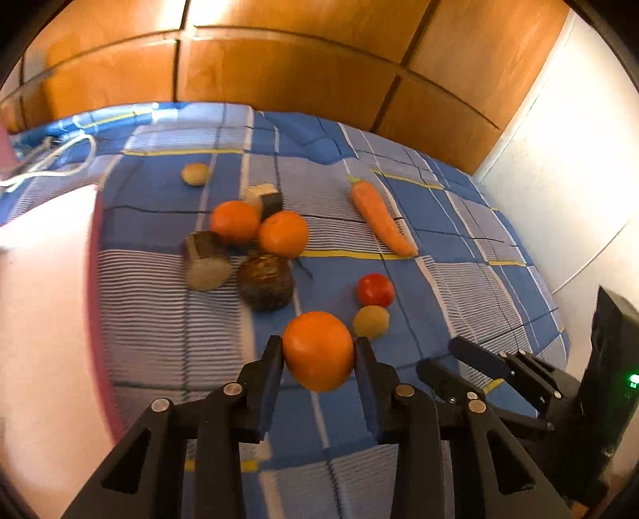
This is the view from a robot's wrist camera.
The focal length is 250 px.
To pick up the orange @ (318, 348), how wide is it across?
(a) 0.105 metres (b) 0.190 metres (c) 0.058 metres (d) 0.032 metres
d

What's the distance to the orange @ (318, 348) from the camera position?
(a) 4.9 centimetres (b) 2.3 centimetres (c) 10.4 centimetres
c

